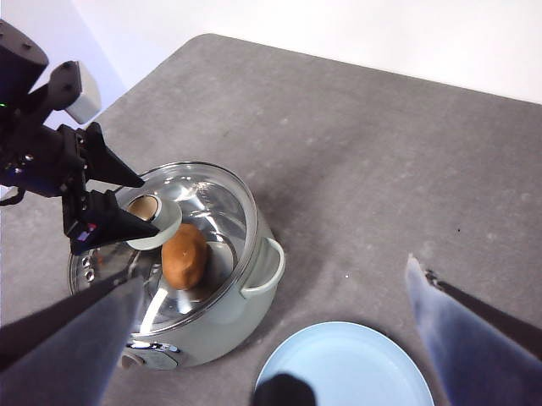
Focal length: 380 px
Work out the vector from the gripper's fingertips to the orange-brown potato, giving x, y, z in inches along the camera axes x right, y down, z forward.
-4.6, 1.4, 13.8
